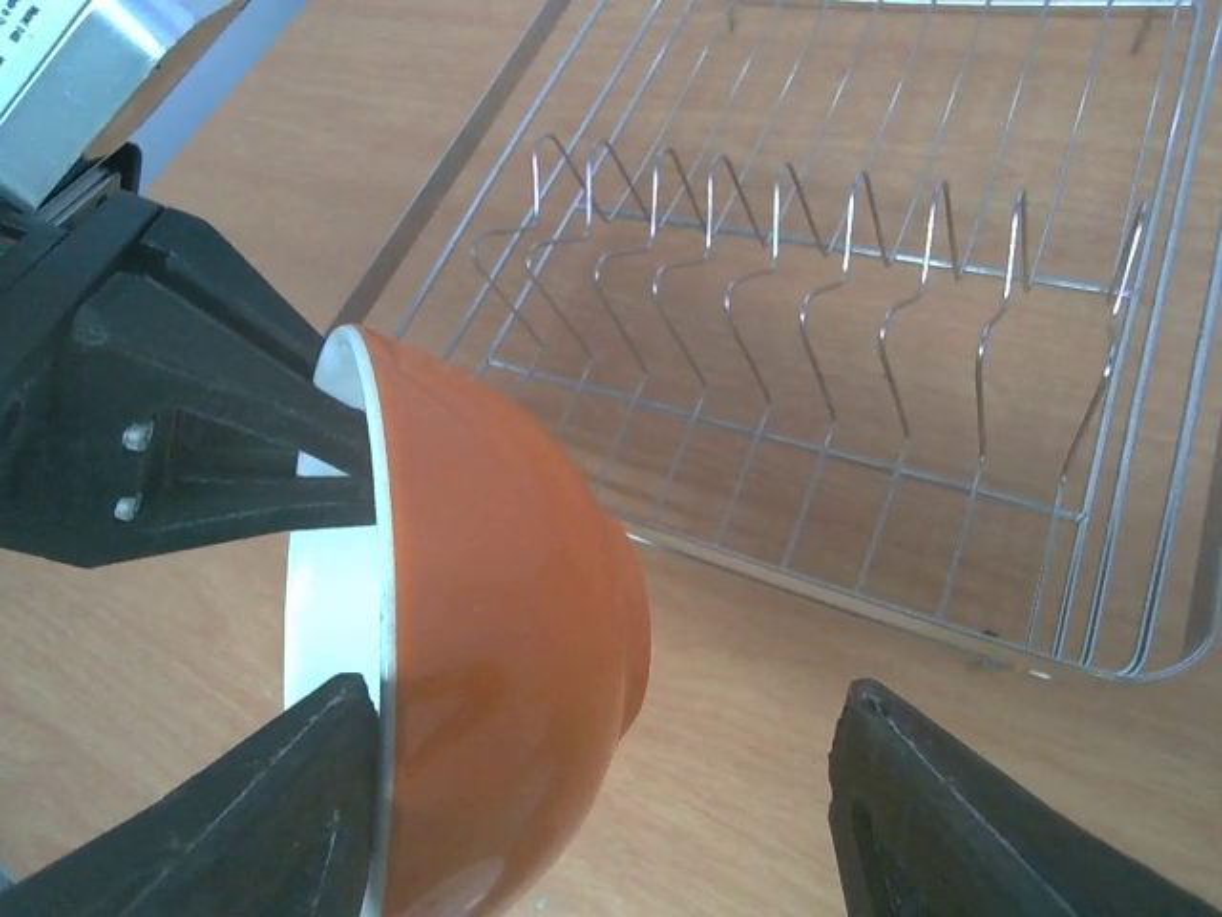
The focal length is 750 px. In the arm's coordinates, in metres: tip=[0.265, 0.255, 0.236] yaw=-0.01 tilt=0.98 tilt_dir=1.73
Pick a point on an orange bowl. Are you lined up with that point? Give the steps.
Orange bowl: at (506, 574)
Where the gripper would land if lowered vertically: (759, 822)
Gap right in the picture ≈ -0.013 m
Gap up in the picture ≈ 0.019 m
Picture right, in the arm's axes = (cos(yaw), sin(yaw)) = (cos(-0.01), sin(-0.01)) = (1.000, -0.010)
Picture up, in the arm's axes = (-sin(yaw), cos(yaw)) = (0.010, 1.000)
Move = gap right × picture right + gap up × picture up = -0.013 × (1.000, -0.010) + 0.019 × (0.010, 1.000) = (-0.013, 0.019) m
New position = tip + move = (0.265, 0.255) + (-0.013, 0.019) = (0.252, 0.274) m
Distance to move = √((-0.013)² + 0.019²) = 0.023 m
Lined up (within 0.02 m)? 0.023 ≥ 0.02, so no
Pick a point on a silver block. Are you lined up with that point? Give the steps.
Silver block: at (86, 67)
Where the gripper would land if lowered vertically: (759, 822)
Gap right in the picture ≈ -0.059 m
Gap up in the picture ≈ 0.077 m
Picture right, in the arm's axes = (cos(yaw), sin(yaw)) = (cos(-0.01), sin(-0.01)) = (1.000, -0.010)
Picture up, in the arm's axes = (-sin(yaw), cos(yaw)) = (0.010, 1.000)
Move = gap right × picture right + gap up × picture up = -0.059 × (1.000, -0.010) + 0.077 × (0.010, 1.000) = (-0.058, 0.078) m
New position = tip + move = (0.265, 0.255) + (-0.058, 0.078) = (0.207, 0.333) m
Distance to move = √((-0.058)² + 0.078²) = 0.097 m
Lined up (within 0.02 m)? 0.097 ≥ 0.02, so no
